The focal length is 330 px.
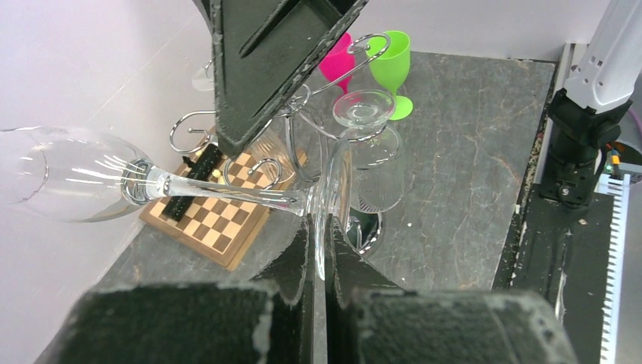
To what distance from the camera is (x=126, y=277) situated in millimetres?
681

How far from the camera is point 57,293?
25.17 inches

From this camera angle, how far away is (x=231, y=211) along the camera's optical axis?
0.672 metres

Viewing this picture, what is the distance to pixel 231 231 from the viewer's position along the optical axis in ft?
2.118

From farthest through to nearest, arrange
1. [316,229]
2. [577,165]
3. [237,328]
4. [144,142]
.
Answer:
[144,142], [577,165], [316,229], [237,328]

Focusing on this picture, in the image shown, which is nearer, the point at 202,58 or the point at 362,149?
the point at 362,149

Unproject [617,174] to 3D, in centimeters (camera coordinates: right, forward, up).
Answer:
(47.7, 53.2, 1.4)

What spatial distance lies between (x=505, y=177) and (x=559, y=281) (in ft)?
0.624

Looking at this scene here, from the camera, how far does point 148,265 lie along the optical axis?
0.683m

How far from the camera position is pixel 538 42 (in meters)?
0.732

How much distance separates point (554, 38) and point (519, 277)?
21.84 inches

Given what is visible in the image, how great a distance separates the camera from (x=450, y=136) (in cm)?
66.1

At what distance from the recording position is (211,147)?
0.741 m

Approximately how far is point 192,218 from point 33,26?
0.408 m

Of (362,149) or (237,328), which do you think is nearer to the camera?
(237,328)

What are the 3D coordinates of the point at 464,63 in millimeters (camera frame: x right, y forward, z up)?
(324, 765, 282)

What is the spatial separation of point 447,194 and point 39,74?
0.723 metres

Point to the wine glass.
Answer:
(76, 179)
